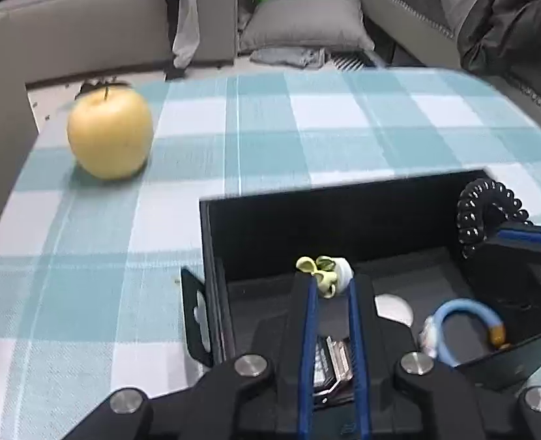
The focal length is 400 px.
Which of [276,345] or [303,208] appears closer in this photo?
[276,345]

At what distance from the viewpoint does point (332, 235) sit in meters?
0.236

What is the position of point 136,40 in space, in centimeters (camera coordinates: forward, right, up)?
(116.7, -45.5, 56.9)

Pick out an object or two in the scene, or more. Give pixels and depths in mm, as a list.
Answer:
- charm (325, 267): 128 mm
- box (330, 205): 218 mm
- table (81, 267): 261 mm

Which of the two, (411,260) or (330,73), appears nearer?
(411,260)

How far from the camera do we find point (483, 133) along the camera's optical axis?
38.8 centimetres

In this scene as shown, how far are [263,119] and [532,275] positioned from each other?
338 mm

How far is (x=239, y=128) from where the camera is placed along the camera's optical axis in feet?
1.265

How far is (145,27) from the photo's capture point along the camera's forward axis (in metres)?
1.139

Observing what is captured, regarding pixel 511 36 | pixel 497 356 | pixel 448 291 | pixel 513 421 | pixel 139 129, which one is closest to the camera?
pixel 513 421

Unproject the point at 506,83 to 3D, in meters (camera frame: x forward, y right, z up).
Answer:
(0.754, 0.527, 0.307)

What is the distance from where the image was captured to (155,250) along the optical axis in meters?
0.273

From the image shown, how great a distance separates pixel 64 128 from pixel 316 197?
0.321 m

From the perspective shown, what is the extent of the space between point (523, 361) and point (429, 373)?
0.415 ft

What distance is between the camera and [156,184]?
32.5cm

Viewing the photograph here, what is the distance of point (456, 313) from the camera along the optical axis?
0.227 metres

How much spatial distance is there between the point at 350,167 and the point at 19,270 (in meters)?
0.284

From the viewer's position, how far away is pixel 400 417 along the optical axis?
0.224ft
